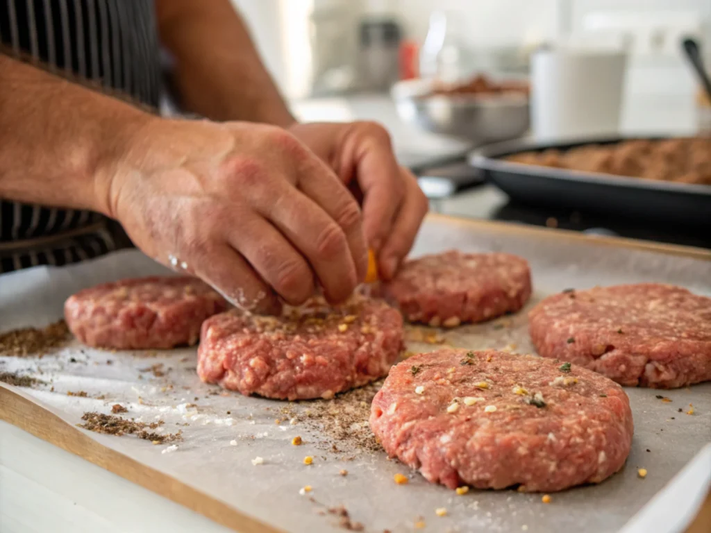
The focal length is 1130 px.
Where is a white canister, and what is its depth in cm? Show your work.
Position in the image: (576, 91)
Opposite edges: (531, 123), (625, 57)
Apparent span = sqrt((625 - 531)**2 + (123 - 57)**2) = 115 px
Real span ~ 15.8 cm
Distance from the camera = focal length * real span / apparent span = 1130 * 15.8 / 115 = 155.3 cm
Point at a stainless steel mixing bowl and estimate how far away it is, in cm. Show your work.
Position in the image: (462, 112)
Opposite edges: (394, 100), (528, 123)
Apparent span = sqrt((528 - 394)**2 + (123 - 100)**2) = 136 px
Real span ~ 19.8 cm
Distance from the camera = focal length * real span / apparent span = 1130 * 19.8 / 136 = 164.5 cm
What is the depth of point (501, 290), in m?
0.945
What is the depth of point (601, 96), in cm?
156.2
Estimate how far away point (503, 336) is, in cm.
92.2
